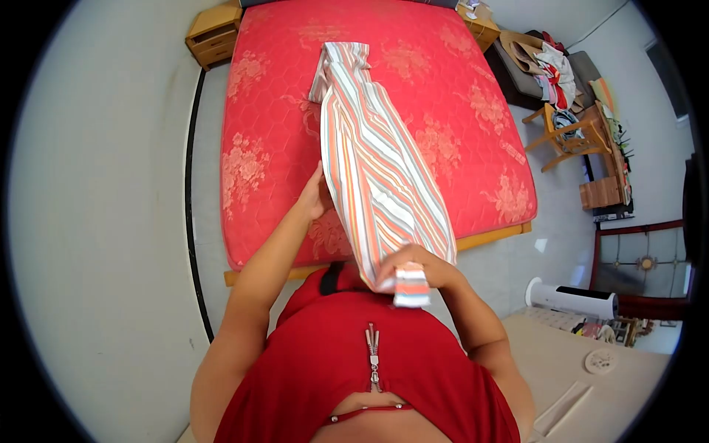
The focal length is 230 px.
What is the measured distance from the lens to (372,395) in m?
0.171

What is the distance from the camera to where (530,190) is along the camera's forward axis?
1.092 metres

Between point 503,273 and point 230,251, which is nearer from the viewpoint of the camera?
point 230,251

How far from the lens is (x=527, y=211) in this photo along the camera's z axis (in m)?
1.067

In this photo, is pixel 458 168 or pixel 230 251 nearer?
pixel 230 251

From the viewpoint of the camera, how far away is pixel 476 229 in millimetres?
1042

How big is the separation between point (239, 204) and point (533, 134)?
2378mm

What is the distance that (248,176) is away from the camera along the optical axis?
3.085 ft

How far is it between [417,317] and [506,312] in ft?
6.426

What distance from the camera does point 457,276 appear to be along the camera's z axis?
0.323 m

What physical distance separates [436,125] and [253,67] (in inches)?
42.01

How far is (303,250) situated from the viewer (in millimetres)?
923

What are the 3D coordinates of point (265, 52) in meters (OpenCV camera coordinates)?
(-0.530, -0.929, 1.030)

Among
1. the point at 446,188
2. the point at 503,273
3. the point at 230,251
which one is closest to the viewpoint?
the point at 230,251

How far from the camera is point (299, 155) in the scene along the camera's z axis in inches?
38.63

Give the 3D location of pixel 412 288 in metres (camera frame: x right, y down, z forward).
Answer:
(0.075, 0.104, 0.281)

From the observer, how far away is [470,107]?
112.7 centimetres

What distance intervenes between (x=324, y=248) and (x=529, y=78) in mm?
2320

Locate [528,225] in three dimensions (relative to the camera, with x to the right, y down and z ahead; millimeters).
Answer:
(1074, 97, 1107)

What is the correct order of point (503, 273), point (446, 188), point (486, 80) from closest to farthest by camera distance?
1. point (446, 188)
2. point (486, 80)
3. point (503, 273)

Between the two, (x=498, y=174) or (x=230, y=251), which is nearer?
(x=230, y=251)

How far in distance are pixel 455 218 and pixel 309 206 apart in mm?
810

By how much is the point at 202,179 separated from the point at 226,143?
2.350 ft
